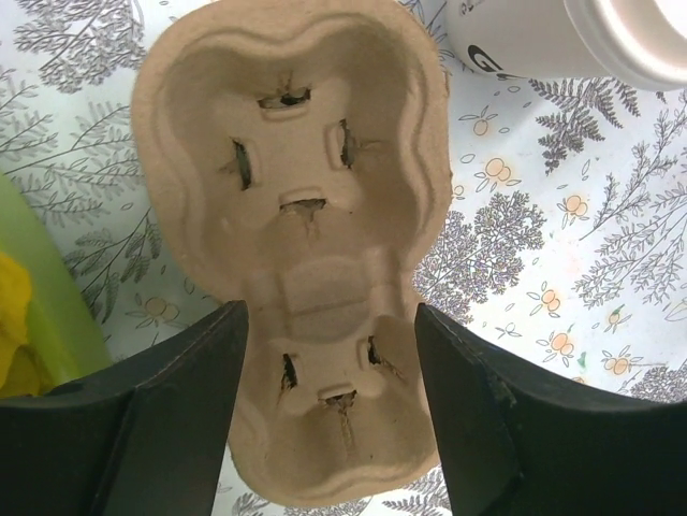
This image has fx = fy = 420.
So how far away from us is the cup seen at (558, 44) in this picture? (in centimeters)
Maybe 13.9 centimeters.

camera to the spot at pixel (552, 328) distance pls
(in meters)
I'd estimate 0.280 meters.

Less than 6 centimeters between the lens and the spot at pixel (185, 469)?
No.

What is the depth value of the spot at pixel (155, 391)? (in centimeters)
I'd estimate 7.6 centimeters.

